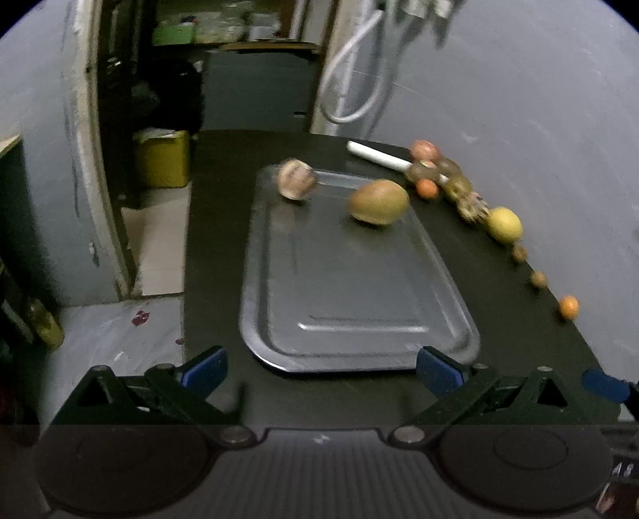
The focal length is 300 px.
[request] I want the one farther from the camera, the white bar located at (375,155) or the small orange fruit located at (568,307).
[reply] white bar
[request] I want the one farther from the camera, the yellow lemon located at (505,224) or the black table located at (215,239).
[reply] yellow lemon
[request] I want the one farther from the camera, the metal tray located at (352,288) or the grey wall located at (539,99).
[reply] grey wall
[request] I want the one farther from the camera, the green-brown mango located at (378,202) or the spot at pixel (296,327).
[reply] green-brown mango located at (378,202)
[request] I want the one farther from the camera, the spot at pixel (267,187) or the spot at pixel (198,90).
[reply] spot at pixel (198,90)
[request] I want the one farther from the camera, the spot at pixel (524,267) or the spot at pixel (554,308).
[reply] spot at pixel (524,267)
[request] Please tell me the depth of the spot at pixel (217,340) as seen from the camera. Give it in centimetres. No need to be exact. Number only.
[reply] 20
